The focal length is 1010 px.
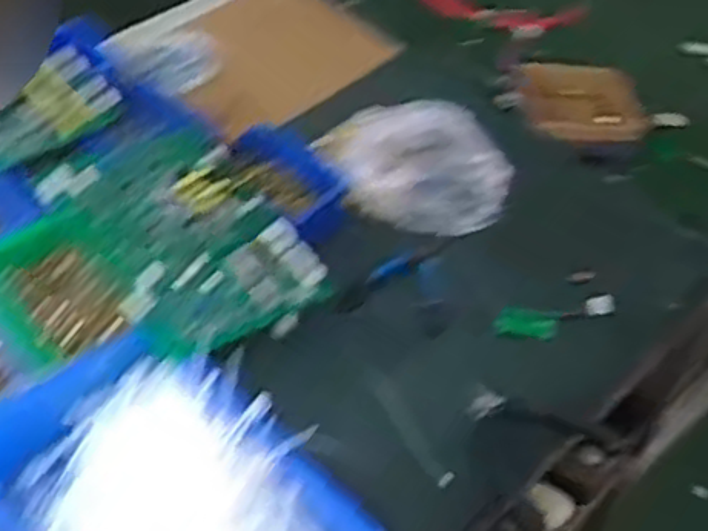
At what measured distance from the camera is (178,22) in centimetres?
128.2

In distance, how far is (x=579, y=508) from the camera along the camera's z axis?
1.256 metres

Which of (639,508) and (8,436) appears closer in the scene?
(8,436)

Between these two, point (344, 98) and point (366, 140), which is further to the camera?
point (344, 98)

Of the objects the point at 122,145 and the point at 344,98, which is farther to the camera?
the point at 344,98

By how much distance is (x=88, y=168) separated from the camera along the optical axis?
3.293ft

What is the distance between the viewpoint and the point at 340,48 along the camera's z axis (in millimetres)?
1344

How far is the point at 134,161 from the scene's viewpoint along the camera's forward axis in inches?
41.09

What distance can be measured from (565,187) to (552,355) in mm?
207

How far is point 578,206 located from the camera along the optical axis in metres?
1.093

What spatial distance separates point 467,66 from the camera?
131.6 centimetres

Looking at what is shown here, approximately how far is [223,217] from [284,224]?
5.9 cm

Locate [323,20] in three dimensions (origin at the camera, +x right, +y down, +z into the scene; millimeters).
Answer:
(-40, -322, 1325)

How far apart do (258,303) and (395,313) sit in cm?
15.8

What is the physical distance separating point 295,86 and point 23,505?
701 mm

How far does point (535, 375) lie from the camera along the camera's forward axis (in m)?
1.005

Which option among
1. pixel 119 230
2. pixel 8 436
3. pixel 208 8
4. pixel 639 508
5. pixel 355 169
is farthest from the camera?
pixel 639 508

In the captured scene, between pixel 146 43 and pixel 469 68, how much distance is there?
0.414 meters

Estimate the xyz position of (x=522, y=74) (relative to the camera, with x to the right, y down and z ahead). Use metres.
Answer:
(0.221, -0.251, 1.313)

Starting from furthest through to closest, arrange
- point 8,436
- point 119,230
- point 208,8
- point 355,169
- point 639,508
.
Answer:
point 639,508 → point 208,8 → point 355,169 → point 119,230 → point 8,436

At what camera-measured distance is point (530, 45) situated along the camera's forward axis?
135.7cm

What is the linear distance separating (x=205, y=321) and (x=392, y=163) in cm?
29.8

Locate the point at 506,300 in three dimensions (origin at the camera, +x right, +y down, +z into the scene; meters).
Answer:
(0.153, 0.035, 1.005)
